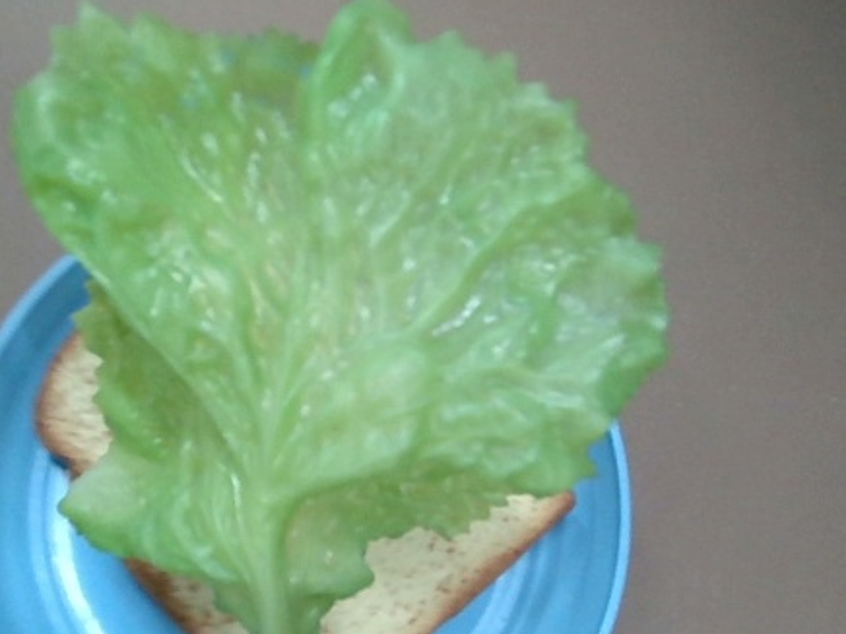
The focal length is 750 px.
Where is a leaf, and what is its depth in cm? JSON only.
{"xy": [342, 338], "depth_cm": 12.0}
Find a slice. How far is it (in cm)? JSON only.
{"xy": [418, 600], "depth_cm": 22.3}
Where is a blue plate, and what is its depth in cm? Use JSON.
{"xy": [10, 572], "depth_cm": 21.8}
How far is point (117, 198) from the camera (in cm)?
11.1
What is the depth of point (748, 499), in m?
0.260
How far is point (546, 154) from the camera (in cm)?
11.6
